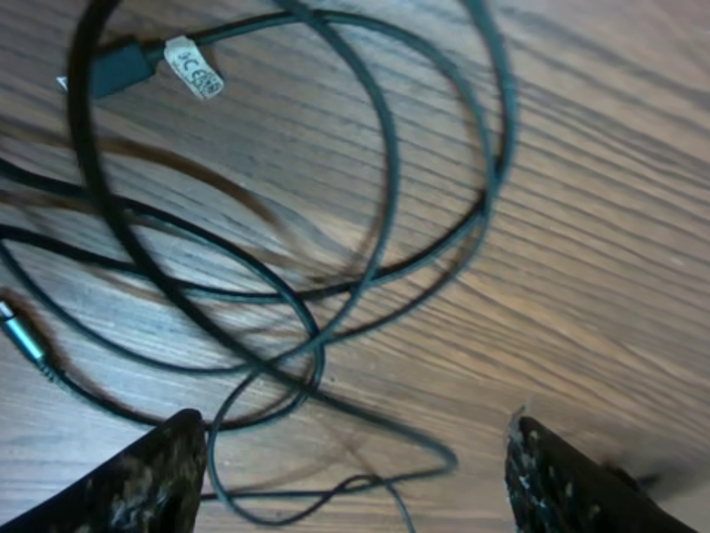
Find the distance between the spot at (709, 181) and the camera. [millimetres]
221 mm

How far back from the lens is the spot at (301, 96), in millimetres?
170 mm

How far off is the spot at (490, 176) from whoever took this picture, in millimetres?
197 mm

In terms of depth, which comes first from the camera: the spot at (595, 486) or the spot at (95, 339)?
the spot at (595, 486)

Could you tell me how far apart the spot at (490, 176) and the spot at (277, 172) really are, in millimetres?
86 mm

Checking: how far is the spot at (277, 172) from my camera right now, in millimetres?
184 mm

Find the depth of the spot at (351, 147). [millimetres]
183 mm

